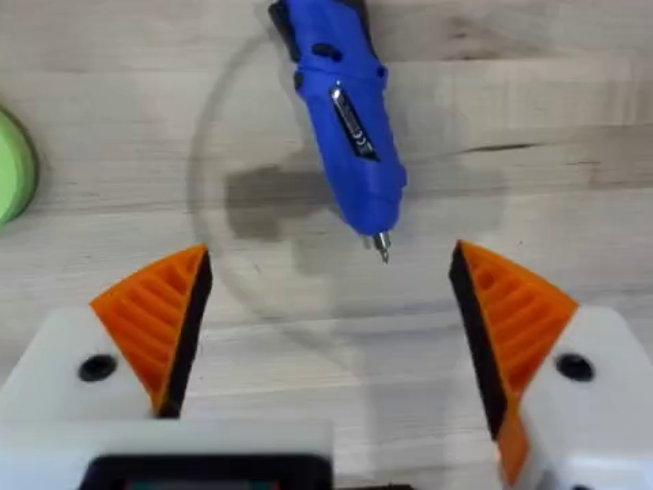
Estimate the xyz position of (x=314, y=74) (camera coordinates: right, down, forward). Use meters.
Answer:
(-0.007, -0.098, 0.285)

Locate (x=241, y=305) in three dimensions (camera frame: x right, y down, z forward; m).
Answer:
(-0.062, 0.044, 0.362)

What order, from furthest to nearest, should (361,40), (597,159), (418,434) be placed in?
1. (418,434)
2. (597,159)
3. (361,40)

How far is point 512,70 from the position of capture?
0.331m

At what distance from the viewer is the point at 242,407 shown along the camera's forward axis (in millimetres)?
386

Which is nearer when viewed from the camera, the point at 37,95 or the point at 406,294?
the point at 37,95

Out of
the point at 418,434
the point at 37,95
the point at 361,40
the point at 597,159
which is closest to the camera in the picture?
the point at 361,40

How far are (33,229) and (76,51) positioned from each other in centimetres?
12.1

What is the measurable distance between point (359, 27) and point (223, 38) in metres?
0.088

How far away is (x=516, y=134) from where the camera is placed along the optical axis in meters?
0.343

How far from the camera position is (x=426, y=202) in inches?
13.83

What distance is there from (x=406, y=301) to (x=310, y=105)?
163 millimetres

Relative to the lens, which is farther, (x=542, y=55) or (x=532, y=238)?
(x=532, y=238)

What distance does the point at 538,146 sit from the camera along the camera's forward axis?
0.346m

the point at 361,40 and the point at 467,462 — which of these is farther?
the point at 467,462

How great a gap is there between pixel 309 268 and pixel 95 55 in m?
0.196

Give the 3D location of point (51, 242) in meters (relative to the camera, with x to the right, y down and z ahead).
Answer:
(-0.188, -0.001, 0.338)

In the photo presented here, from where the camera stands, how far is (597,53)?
1.089 feet

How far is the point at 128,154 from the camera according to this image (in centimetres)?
32.6

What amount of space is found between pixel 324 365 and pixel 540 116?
237 mm

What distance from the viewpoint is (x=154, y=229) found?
1.119 feet

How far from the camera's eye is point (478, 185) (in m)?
0.351

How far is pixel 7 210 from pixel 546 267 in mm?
371
